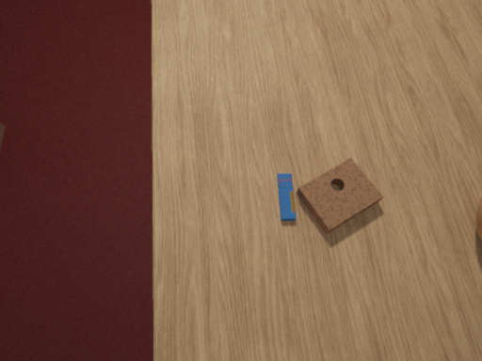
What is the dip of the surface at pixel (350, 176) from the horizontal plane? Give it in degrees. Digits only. 0
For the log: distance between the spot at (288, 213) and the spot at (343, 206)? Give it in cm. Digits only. 5.8
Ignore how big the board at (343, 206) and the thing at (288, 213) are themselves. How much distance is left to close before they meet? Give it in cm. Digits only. 0.4
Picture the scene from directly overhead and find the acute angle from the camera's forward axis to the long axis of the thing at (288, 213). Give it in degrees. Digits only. 3
